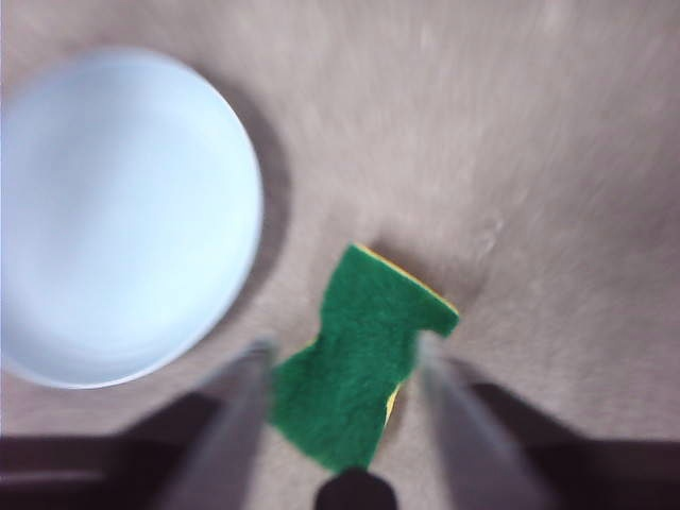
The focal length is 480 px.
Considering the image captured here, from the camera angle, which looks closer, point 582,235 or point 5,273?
point 582,235

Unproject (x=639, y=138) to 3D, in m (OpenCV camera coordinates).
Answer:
(0.165, -0.065, 0.273)

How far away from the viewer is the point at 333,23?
1.041 feet

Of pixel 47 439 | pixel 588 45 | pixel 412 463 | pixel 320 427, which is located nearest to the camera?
pixel 47 439

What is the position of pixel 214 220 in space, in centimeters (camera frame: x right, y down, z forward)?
(-8.3, -2.0, 29.6)

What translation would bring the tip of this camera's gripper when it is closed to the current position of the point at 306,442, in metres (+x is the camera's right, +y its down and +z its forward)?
(-0.020, 0.066, 0.100)

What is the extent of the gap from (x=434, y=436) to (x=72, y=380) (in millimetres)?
238

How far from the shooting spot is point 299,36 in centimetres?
32.0

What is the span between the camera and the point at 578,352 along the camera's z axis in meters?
0.255

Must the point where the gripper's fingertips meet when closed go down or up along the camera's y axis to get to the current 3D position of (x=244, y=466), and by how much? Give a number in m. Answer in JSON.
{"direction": "down", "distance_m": 0.020}

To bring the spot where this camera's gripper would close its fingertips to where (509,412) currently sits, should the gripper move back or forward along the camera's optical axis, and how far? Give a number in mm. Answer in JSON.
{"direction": "back", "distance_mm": 44}

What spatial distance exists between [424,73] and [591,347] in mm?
188

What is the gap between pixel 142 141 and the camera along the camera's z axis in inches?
12.36

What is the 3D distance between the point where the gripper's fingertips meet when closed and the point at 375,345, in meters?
0.106

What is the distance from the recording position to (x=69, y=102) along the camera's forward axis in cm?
31.7

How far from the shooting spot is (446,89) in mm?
297

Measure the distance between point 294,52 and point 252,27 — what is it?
37 mm

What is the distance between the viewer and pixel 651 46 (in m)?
0.282

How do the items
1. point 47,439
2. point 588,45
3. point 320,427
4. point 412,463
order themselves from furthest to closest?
1. point 588,45
2. point 412,463
3. point 320,427
4. point 47,439

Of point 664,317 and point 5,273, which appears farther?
point 5,273

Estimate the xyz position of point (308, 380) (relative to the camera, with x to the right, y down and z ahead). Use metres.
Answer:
(-0.020, 0.065, 0.243)

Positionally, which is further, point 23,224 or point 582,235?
point 23,224

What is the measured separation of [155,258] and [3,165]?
125 millimetres

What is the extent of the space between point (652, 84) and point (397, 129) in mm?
148

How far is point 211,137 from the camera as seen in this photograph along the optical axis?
29.9 centimetres

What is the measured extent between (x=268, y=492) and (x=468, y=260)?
0.171 meters

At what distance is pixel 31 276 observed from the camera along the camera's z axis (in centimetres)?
30.6
